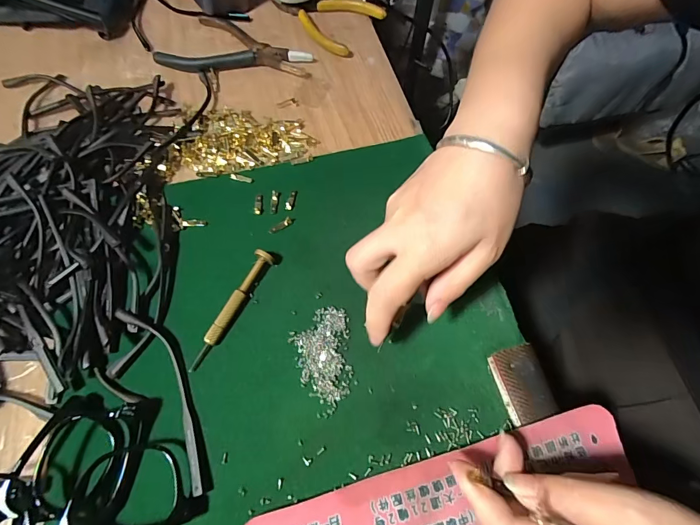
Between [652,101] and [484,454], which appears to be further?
[652,101]

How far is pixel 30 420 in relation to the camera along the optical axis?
24.5 cm

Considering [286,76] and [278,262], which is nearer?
[278,262]

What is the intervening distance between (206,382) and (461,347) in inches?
6.86

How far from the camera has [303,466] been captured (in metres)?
0.233

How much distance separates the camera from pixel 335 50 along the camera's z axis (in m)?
0.387

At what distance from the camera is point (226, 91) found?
14.53 inches

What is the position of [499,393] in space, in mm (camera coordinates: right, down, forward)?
(99, 87, 251)

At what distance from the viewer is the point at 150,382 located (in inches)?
10.13

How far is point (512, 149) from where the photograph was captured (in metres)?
0.195

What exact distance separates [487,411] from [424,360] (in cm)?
5.1

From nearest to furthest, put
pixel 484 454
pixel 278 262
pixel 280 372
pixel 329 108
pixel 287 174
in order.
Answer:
pixel 484 454, pixel 280 372, pixel 278 262, pixel 287 174, pixel 329 108

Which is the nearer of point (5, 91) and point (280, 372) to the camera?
point (280, 372)

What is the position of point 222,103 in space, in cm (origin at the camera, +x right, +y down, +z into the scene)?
(-12.2, -15.1, 35.9)

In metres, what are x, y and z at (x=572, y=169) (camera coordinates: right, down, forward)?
(0.827, -0.344, 1.397)

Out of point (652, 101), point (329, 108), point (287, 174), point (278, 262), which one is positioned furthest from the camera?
point (652, 101)

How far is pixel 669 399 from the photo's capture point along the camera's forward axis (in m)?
0.277

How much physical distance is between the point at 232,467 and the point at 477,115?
9.92 inches

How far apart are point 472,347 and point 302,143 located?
222 mm

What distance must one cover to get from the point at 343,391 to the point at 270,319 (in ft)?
0.234

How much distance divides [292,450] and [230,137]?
0.847 feet

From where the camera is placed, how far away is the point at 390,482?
8.86 inches

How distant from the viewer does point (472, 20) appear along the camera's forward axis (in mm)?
1183
